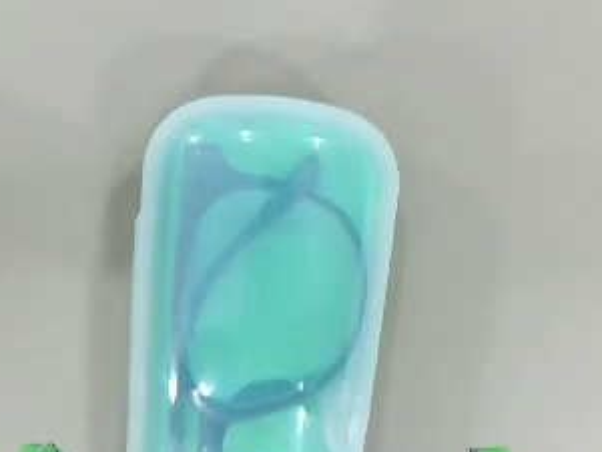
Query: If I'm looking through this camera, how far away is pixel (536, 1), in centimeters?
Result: 18.2 cm
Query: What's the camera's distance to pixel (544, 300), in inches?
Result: 7.8 in
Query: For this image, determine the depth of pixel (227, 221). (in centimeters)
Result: 17.0 cm
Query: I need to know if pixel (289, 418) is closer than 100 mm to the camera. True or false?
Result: false
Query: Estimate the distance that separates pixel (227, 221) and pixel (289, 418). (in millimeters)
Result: 53 mm
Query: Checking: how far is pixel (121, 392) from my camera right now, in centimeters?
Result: 19.6 cm
